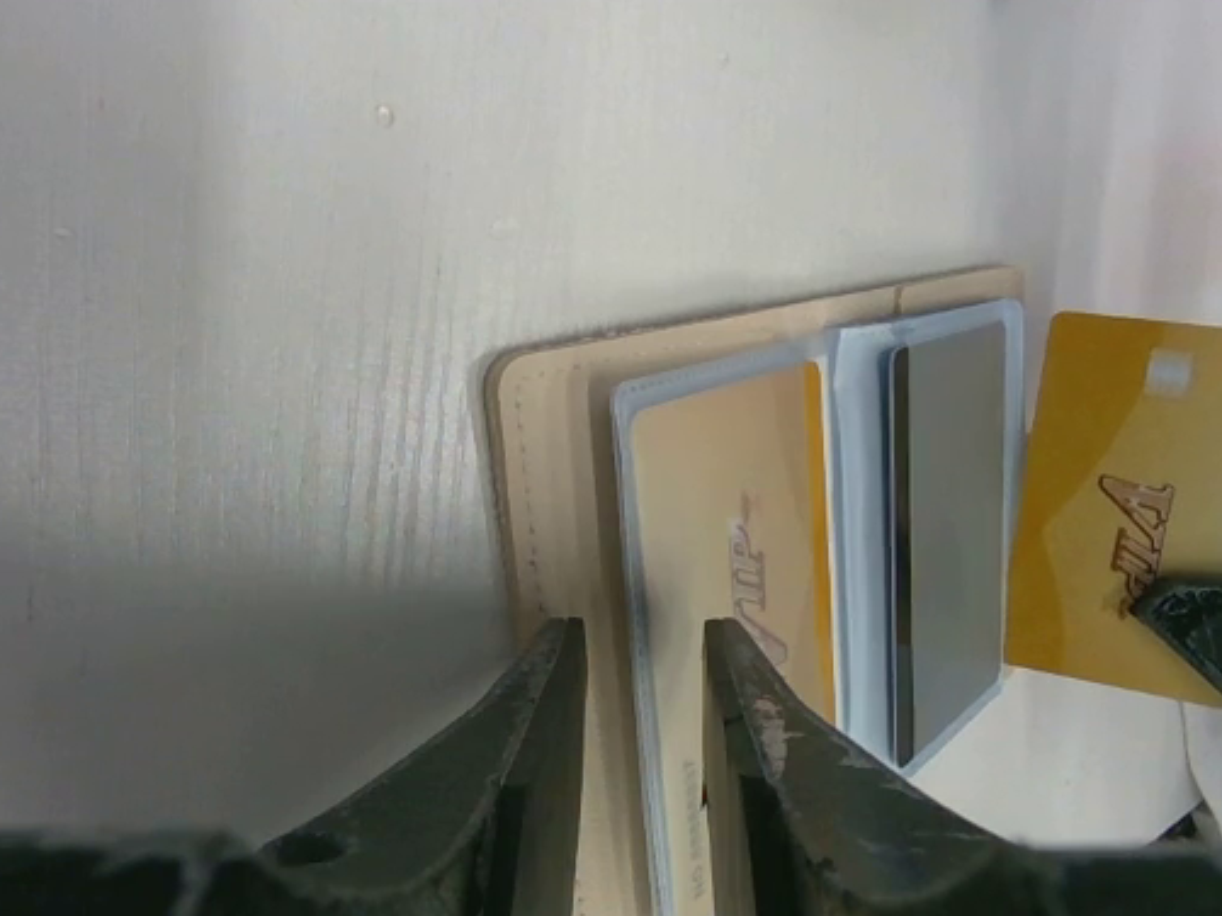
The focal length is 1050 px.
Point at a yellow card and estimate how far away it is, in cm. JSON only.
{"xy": [1172, 399], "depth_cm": 22.4}
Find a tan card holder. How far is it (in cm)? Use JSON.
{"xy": [550, 385], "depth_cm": 14.4}
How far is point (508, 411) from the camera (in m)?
0.140
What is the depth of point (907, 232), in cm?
21.6
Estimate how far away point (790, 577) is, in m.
0.184
